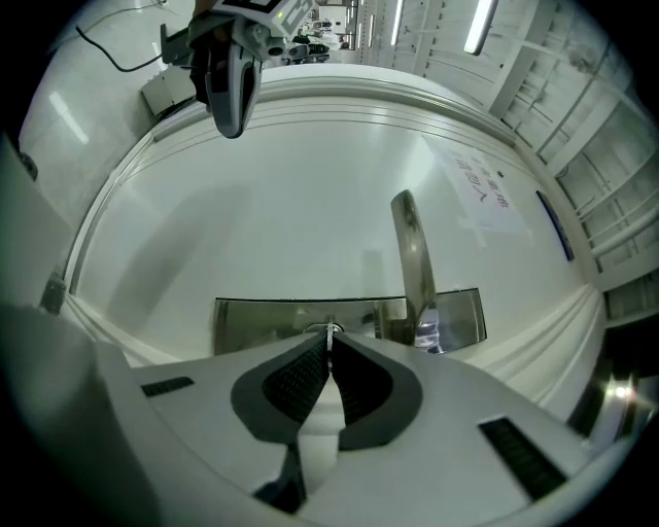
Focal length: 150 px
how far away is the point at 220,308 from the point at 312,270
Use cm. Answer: about 11.9 cm
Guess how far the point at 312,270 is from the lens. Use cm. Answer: about 17.9 cm
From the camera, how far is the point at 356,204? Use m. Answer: about 0.217 m
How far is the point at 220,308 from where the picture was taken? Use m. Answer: about 0.156 m
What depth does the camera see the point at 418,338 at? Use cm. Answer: about 9.9 cm
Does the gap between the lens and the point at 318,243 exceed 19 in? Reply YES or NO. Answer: NO
